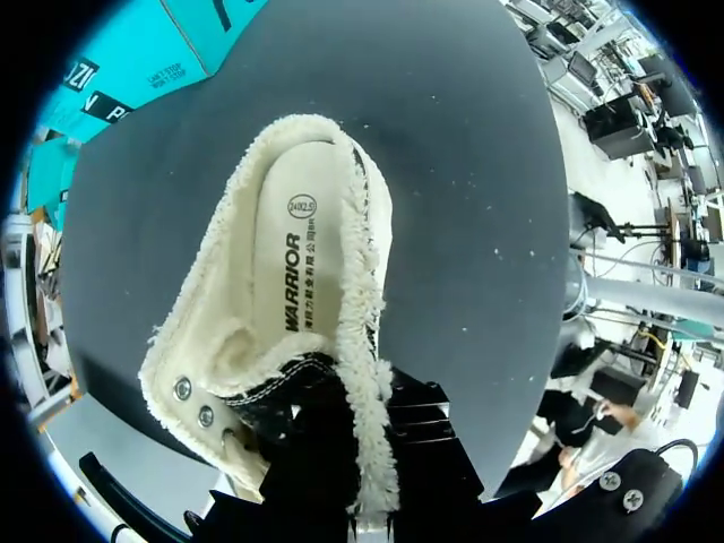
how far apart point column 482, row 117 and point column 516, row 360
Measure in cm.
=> 22.1
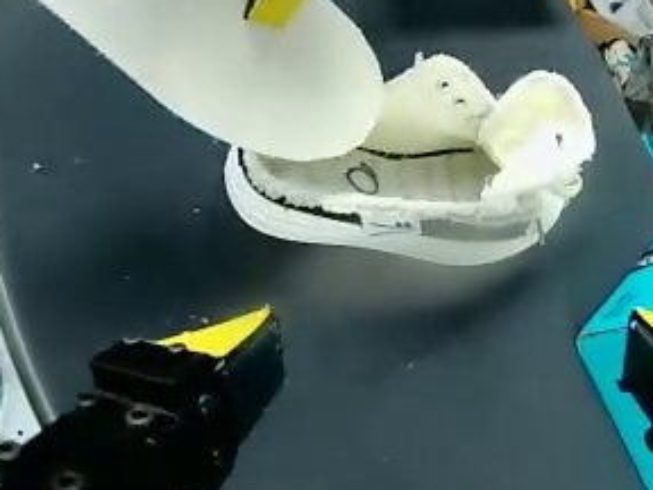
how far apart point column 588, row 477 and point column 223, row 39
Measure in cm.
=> 42.5
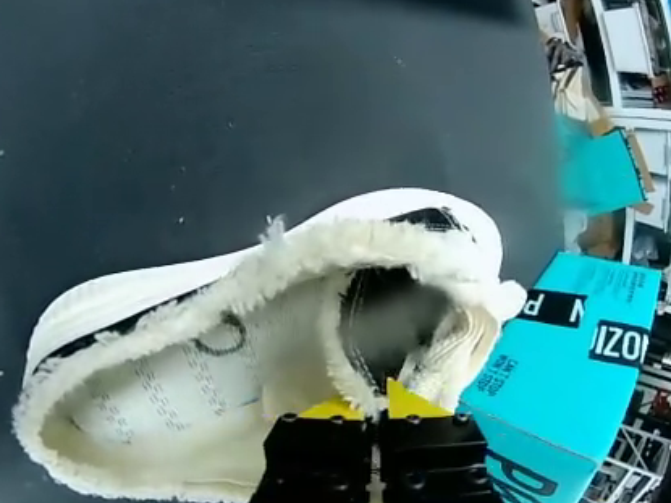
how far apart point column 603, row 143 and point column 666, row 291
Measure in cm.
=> 111.0
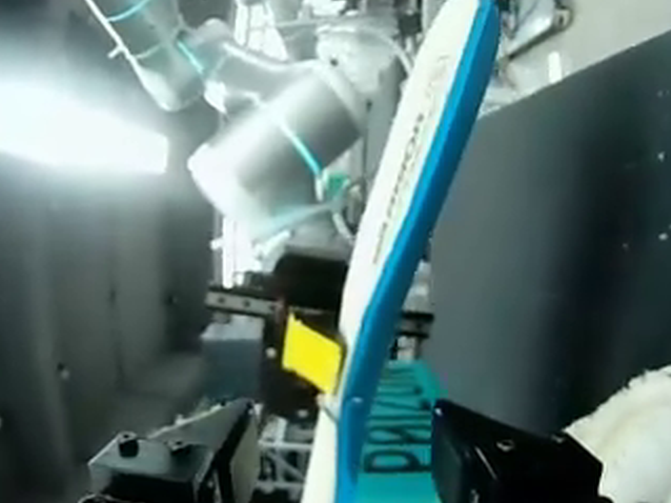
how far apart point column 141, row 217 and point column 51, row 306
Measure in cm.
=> 175.8
